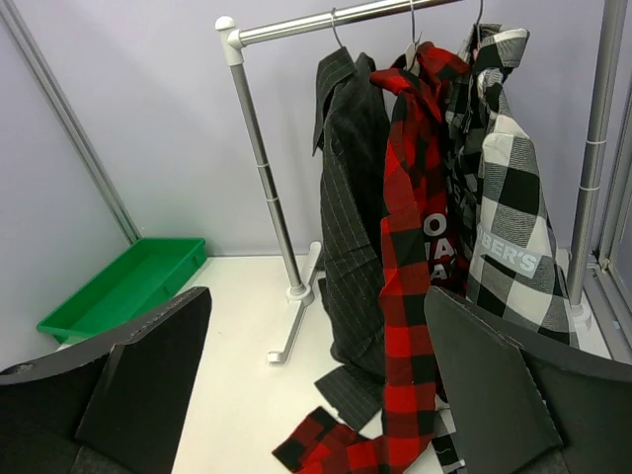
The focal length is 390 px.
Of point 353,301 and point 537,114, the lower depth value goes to point 353,301.
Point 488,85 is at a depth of 0.39 m.
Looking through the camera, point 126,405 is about 0.09 m away.
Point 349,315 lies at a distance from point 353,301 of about 0.02 m.
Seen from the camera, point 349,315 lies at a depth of 0.49 m.
